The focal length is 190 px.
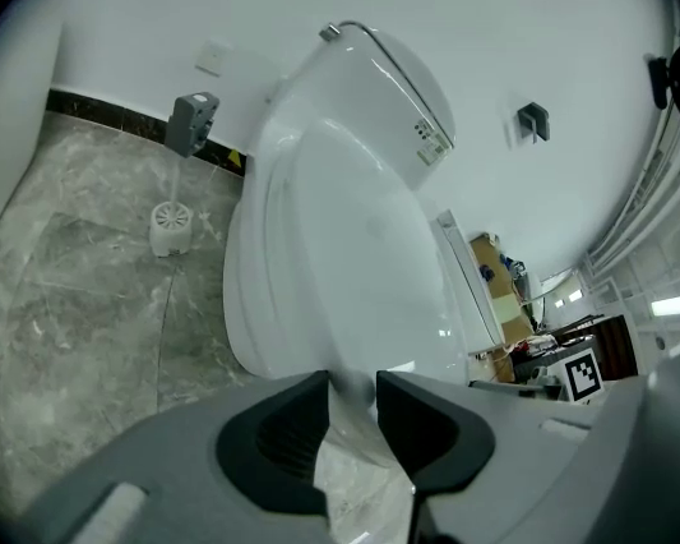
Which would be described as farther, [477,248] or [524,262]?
[524,262]

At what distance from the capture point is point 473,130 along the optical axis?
60.7 cm

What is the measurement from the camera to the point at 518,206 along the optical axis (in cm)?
101.8

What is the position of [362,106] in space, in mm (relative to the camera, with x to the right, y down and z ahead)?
(39, -316, 301)

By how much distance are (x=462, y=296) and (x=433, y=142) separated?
616 millimetres

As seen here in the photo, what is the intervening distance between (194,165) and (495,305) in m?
1.376

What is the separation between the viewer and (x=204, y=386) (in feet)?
1.148

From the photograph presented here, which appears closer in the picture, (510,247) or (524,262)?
(510,247)

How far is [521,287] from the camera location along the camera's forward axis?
3.536 ft

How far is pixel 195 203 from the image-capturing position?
520 millimetres

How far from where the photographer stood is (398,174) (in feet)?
1.445

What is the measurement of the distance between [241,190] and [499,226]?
171.6 centimetres

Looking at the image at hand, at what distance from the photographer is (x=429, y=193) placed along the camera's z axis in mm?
920

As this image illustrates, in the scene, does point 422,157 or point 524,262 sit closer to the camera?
point 422,157

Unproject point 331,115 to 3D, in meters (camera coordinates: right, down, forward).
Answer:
(-0.020, -0.288, 0.299)

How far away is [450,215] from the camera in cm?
83.3

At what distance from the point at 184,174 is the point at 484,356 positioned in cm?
320.1

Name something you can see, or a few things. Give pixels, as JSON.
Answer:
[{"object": "plain white wall", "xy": [519, 31]}]
